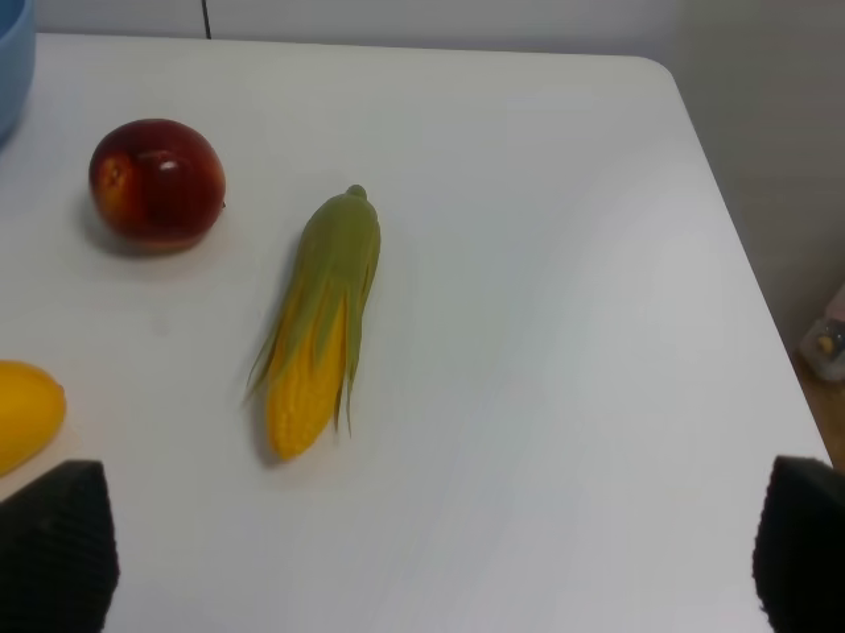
<question>How far must you still advance to be level with the fruit at (156, 181) (cm)? Digits only.</question>
<answer>35.8</answer>
<question>The fruit at (156, 181), left or right of the fingertips, and how much (cm)?</question>
<answer>left: 15.5</answer>
